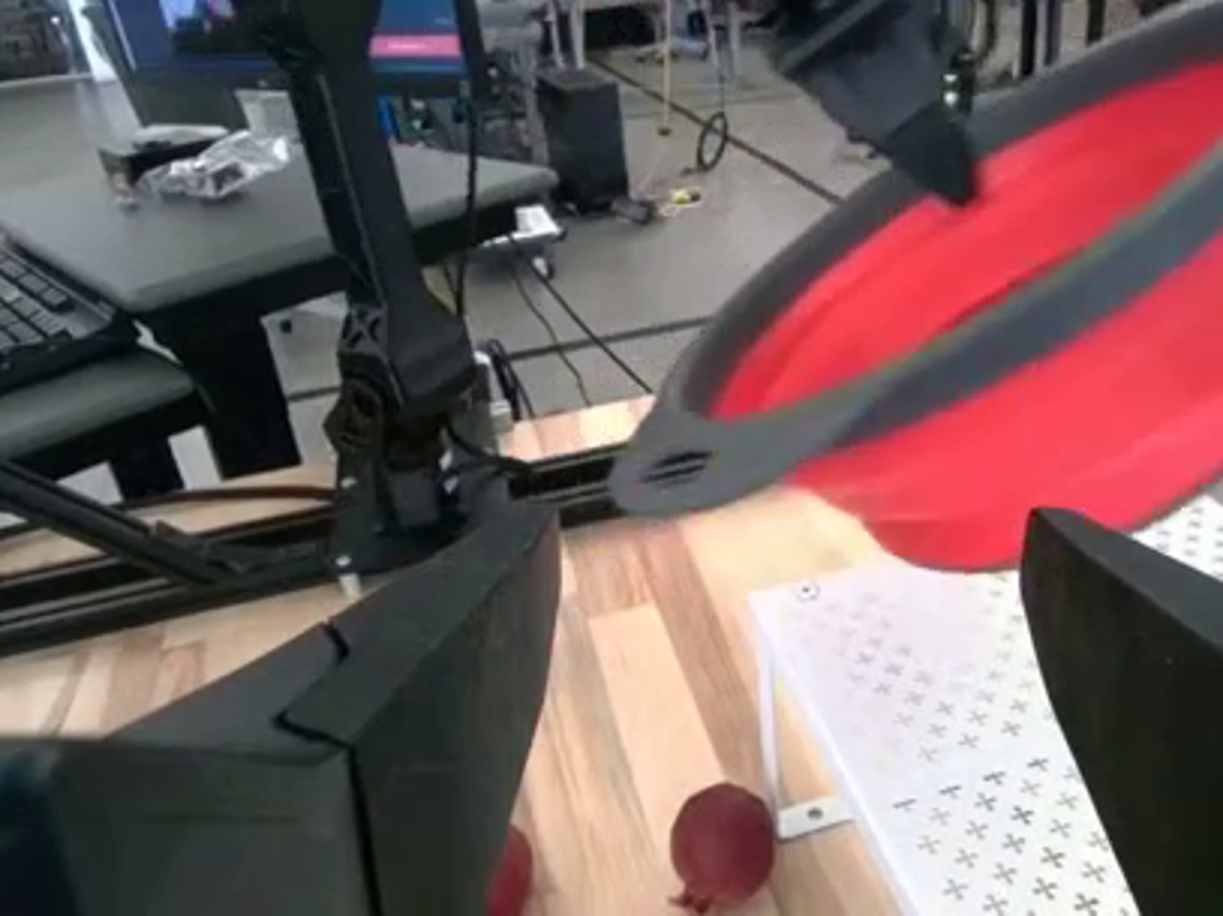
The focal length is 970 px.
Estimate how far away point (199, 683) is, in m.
0.59
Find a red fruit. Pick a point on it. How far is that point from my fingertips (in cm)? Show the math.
Where the fingertips would meet: pixel (794, 541), depth ≈ 10.9 cm
Red fruit: pixel (722, 824), depth ≈ 42.1 cm
Ahead = object depth − fingertip depth = 42.1 − 10.9 = 31.2 cm
Right of the fingertips ≈ -0.1 cm
Down from the fingertips ≈ 17.7 cm
Straight-line distance = √(ahead² + right² + down²) = √(31.2² + (-0.1)² + 17.7²) = 35.9 cm
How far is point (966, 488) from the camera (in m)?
0.21
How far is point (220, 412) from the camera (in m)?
0.90
